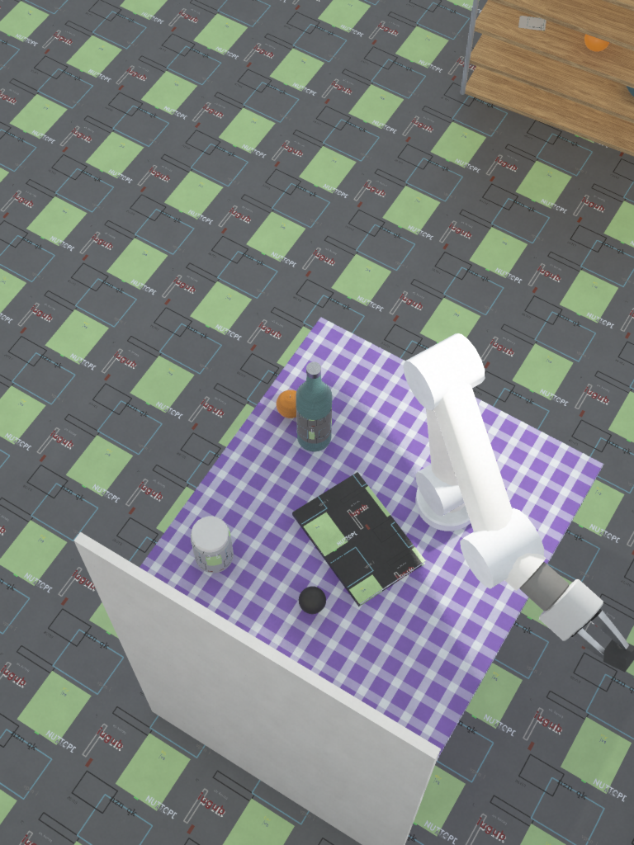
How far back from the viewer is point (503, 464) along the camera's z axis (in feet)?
8.958

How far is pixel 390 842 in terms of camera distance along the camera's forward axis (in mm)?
2926

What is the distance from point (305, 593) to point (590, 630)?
3.929 ft

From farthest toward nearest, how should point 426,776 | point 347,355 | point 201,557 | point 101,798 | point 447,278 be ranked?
1. point 447,278
2. point 101,798
3. point 347,355
4. point 201,557
5. point 426,776

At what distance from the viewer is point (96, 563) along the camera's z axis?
2.300 metres

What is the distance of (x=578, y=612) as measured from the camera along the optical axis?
2.202m

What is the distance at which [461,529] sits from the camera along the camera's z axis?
8.727 ft

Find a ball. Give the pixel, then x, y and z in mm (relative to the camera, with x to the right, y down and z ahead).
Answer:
(312, 600), at (-9, 361, 2529)

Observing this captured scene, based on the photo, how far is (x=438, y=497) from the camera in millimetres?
2534

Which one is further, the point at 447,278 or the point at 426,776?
the point at 447,278

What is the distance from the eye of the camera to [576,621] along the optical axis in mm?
2215

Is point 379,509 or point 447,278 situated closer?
point 379,509

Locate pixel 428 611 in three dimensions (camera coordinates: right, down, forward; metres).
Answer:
(0.229, 0.391, 2.575)

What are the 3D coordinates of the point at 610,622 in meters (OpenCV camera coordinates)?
(0.519, 0.354, 2.208)

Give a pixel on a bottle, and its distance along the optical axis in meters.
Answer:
(314, 411), 2.580 meters

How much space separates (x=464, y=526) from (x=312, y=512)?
1.063ft

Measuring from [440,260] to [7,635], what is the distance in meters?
1.760

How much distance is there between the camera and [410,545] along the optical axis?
262.5cm

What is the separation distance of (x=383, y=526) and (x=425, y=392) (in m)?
0.446
